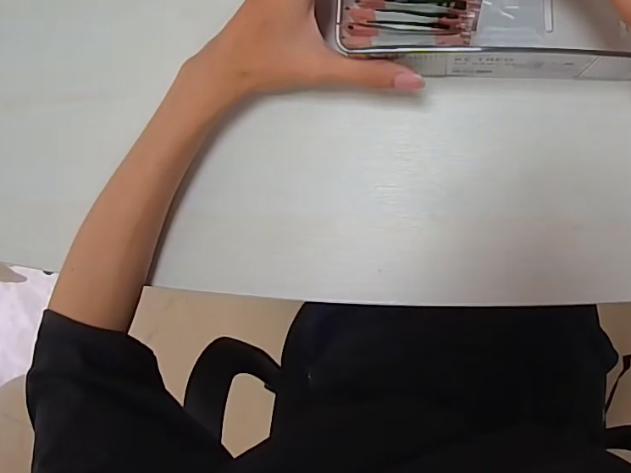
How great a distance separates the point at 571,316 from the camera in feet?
1.783

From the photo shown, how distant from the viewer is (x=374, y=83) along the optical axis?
0.290 metres

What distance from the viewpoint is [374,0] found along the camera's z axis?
0.263 meters

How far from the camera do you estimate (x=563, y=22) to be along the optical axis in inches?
11.86

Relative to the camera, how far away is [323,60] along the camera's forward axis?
292mm

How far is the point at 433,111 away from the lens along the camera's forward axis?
0.330 m

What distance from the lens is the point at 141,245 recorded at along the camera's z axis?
0.351 m

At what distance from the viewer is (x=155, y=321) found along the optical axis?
118.5 centimetres
